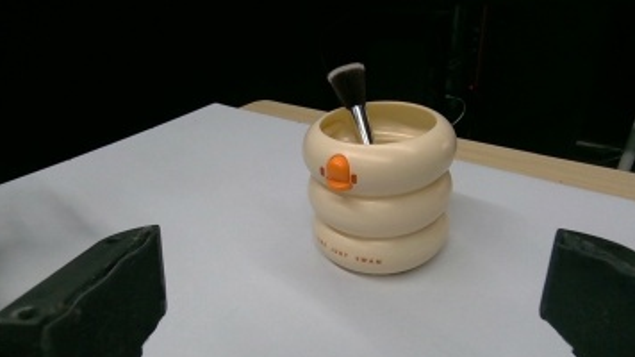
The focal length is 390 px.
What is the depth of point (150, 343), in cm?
24.7
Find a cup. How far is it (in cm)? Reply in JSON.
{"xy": [380, 184], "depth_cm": 23.0}
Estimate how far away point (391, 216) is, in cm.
24.2
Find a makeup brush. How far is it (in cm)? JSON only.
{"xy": [346, 79], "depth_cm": 27.6}
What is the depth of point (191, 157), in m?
0.489
